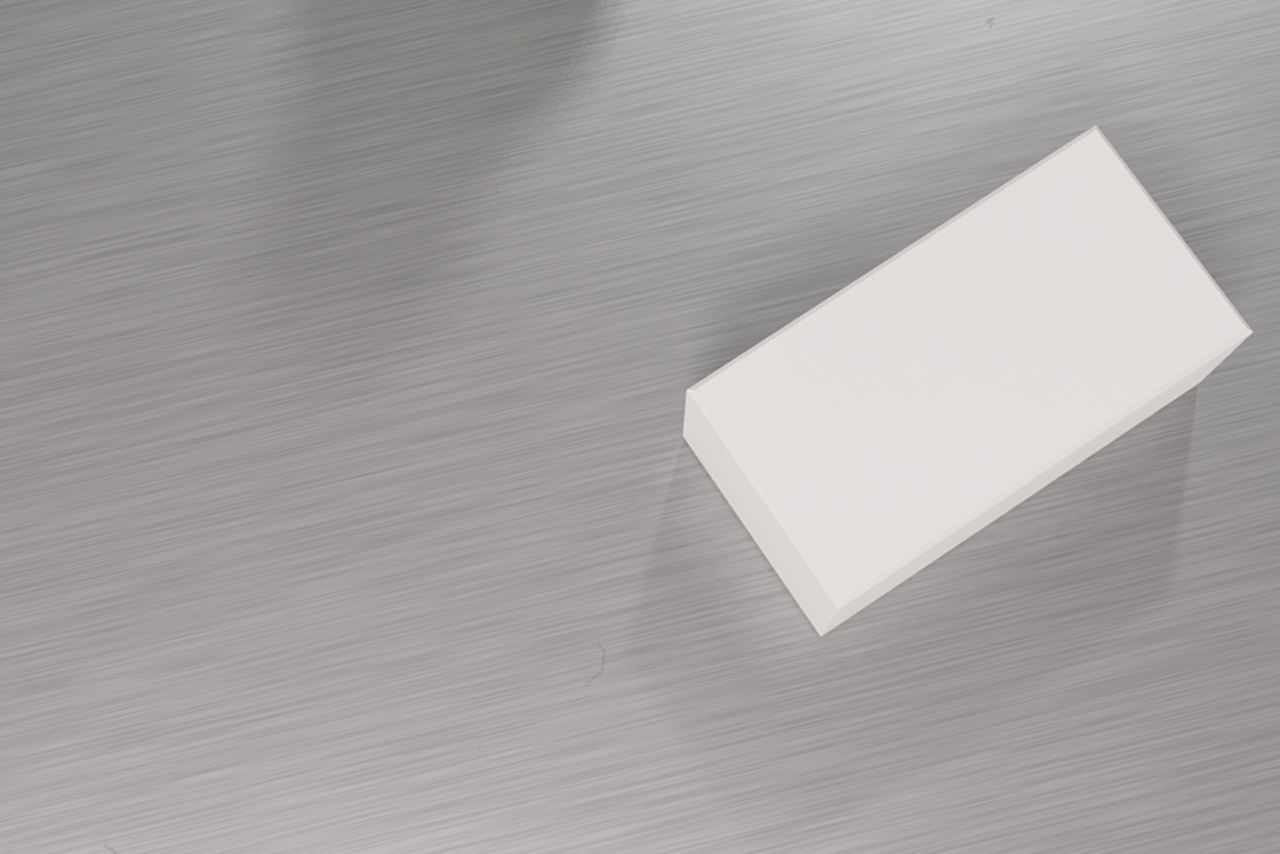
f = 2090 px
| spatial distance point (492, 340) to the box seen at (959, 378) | 7.9 centimeters |
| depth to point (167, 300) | 34.2 centimeters |
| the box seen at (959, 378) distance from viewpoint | 30.5 centimeters |
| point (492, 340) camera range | 34.0 centimeters |
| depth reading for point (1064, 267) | 30.9 centimeters |
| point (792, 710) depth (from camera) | 32.6 centimeters |
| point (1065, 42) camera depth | 35.2 centimeters |
